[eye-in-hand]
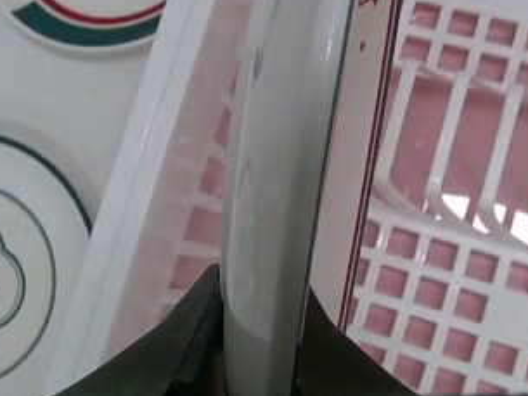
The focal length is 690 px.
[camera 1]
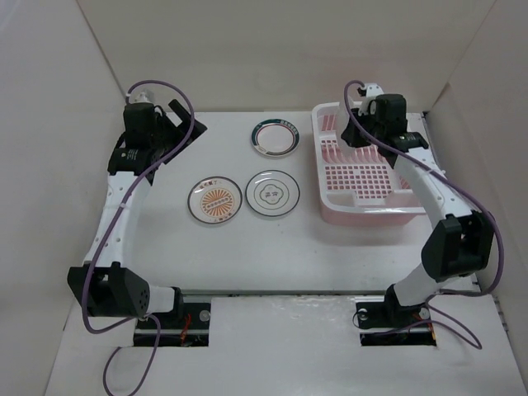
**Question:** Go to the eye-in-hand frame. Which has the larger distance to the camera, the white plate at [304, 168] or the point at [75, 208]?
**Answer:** The point at [75, 208].

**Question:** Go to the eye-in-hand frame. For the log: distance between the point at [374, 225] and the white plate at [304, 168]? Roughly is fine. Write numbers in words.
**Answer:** Two hundred fifty-four millimetres.

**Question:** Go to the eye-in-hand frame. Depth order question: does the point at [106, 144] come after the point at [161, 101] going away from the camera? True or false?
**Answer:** True.

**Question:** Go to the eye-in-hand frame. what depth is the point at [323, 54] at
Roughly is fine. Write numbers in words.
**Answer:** Ninety-four millimetres.

